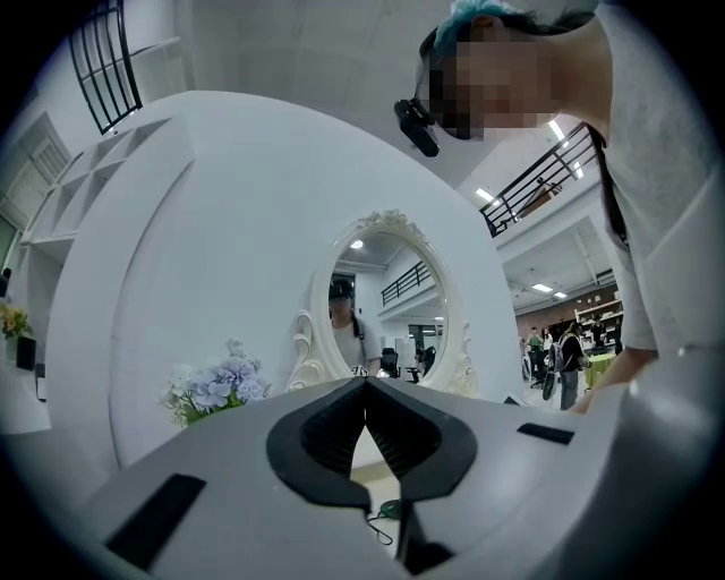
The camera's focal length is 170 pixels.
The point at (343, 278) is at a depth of 0.565 m.
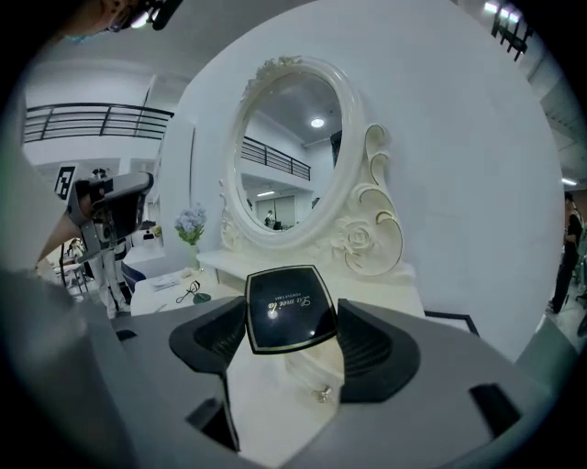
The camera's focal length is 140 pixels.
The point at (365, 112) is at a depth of 0.216 m.
